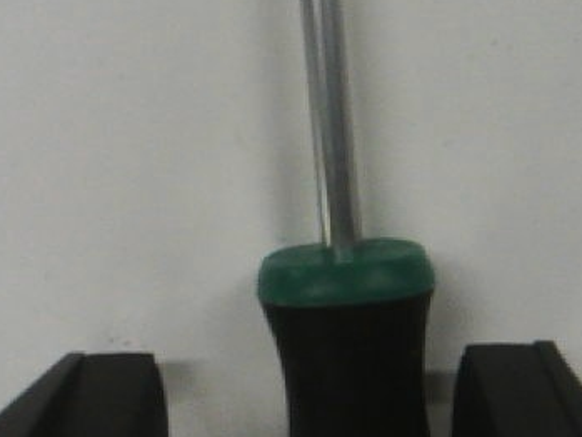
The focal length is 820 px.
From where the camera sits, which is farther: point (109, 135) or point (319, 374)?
point (109, 135)

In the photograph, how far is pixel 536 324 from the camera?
0.449ft

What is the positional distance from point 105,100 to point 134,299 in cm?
3.3

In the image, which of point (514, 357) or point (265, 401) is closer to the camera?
point (514, 357)

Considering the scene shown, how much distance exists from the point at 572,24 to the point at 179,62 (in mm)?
63

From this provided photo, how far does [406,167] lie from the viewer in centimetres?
13.3

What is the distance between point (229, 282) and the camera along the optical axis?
136 millimetres

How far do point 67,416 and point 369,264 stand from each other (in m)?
0.04

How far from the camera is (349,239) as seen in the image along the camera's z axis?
121 mm

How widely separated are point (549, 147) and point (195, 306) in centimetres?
6.3

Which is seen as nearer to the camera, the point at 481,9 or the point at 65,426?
the point at 65,426

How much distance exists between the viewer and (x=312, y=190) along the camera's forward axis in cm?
13.4

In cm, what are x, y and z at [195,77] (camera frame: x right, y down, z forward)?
(-1.5, -2.3, 13.2)

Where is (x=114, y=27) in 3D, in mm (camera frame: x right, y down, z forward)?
(-28, -30, 131)

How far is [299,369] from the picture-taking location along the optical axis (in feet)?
0.36

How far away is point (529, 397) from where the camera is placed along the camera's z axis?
99mm

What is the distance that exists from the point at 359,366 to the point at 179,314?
41mm

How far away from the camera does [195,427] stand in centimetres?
13.9

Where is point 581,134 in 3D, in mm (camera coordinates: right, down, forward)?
(47, -14, 132)

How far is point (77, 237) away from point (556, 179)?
3.10 inches

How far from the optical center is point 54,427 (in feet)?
0.31
